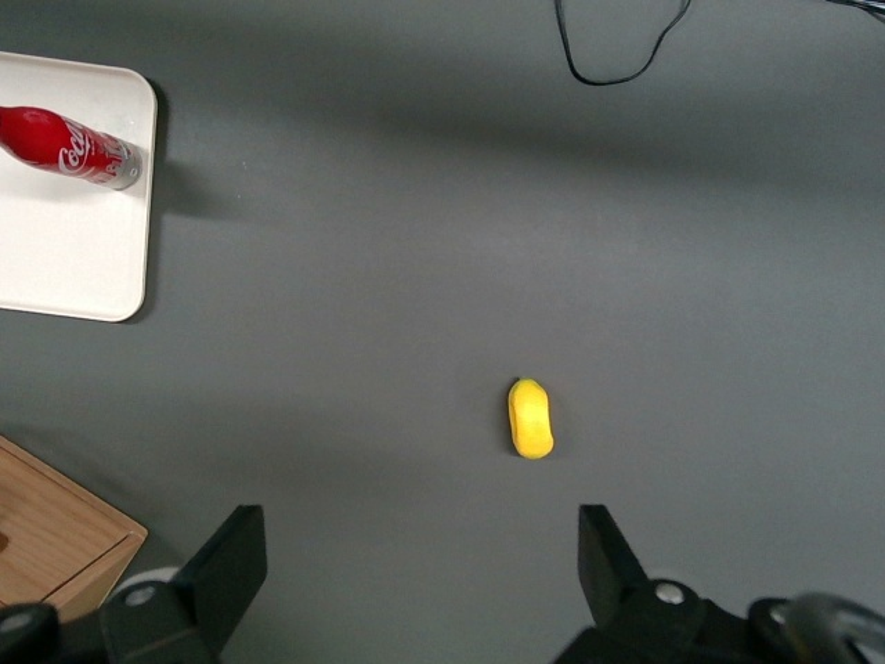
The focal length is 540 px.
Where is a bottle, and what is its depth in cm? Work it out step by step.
Location: (65, 144)
Endpoints: (59, 172), (75, 122)
Apparent size = sqrt((75 - 59)^2 + (172 - 122)^2) = 52 px
Actual size: about 4.8 cm
Distance = focal length * actual size / apparent size = 540 * 4.8 / 52 = 49.8 cm
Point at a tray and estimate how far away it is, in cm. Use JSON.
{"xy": [68, 249], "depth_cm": 57.8}
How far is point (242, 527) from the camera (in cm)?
12.5
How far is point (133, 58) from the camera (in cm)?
56.2
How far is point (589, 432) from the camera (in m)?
0.612
